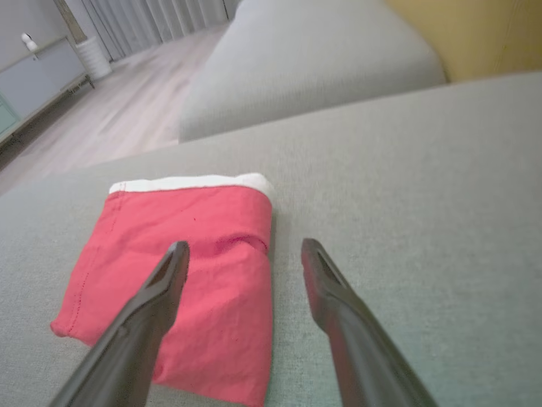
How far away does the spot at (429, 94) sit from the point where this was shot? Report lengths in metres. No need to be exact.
0.36
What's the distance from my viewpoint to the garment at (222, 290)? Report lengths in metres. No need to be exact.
0.17
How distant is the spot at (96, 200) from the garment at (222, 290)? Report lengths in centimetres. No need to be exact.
29
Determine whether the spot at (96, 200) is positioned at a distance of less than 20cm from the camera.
no
